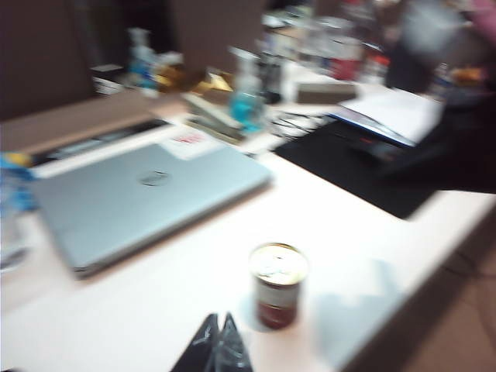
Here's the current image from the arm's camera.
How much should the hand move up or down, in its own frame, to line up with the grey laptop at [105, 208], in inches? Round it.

7 inches down

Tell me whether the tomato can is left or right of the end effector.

right

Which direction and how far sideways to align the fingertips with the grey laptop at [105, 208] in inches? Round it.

8 inches left

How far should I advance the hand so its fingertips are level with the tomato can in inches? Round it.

8 inches

